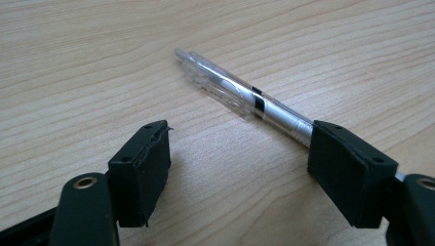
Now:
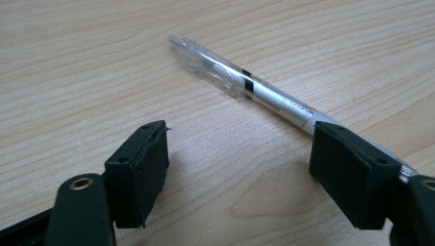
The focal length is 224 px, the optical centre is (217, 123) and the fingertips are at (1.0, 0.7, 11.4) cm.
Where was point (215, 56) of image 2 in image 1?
[223, 72]
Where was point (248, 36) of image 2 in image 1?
[257, 49]
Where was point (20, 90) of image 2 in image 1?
[19, 106]
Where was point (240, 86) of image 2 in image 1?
[250, 104]
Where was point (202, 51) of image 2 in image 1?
[210, 67]
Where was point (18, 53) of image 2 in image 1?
[19, 66]
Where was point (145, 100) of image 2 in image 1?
[149, 119]
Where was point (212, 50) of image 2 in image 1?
[219, 65]
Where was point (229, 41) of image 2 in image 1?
[236, 54]
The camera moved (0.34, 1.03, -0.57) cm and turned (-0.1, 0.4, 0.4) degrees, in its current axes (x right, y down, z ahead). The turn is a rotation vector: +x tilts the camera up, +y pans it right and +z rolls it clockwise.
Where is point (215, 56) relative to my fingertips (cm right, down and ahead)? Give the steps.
Same point in image 1: (223, 72)
Lens distortion: small
Without the rotation = (223, 72) rotated by (0.1, -0.4, -0.4) degrees = (221, 72)
Shift in y = 72 - 56 = 16 px
Pixels from centre = 72 - 123 = -51 px
Depth = (focal length * move down - pixels from centre * move ahead) / shift = (224 * 1.03 - (-51) * (-0.57)) / 16 = (230.72 - 29.07) / 16 = 201.65 / 16 = 12.6 cm
Right of the camera = (x - centre x) * depth / focal length = (215 - 217) * 12.6 / 224 = -0.1 cm
Down from the camera = (y - centre y) * depth / focal length = (56 - 123) * 12.6 / 224 = -3.8 cm
From the fingertips = (right, down, depth) - fingertips = (-0.1, -3.8, 12.6) - (1.0, 0.7, 11.4) = (-1.1, -4.5, 1.2) cm
Between the fingers? no
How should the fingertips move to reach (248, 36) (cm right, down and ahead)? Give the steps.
Same point in image 1: (257, 49)
Lens distortion: small
Without the rotation = (257, 49) rotated by (0.1, -0.4, -0.4) degrees = (255, 48)
Shift in y = 48 - 36 = 12 px
Pixels from centre = 48 - 123 = -75 px
Depth = (focal length * move down - pixels from centre * move ahead) / shift = (224 * 1.03 - (-75) * (-0.57)) / 12 = (230.72 - 42.75) / 12 = 187.97 / 12 = 15.7 cm
Right of the camera = (x - centre x) * depth / focal length = (248 - 217) * 15.7 / 224 = 2.2 cm
Down from the camera = (y - centre y) * depth / focal length = (36 - 123) * 15.7 / 224 = -6.1 cm
From the fingertips = (right, down, depth) - fingertips = (2.2, -6.1, 15.7) - (1.0, 0.7, 11.4) = (1.2, -6.8, 4.3) cm
Between the fingers? no
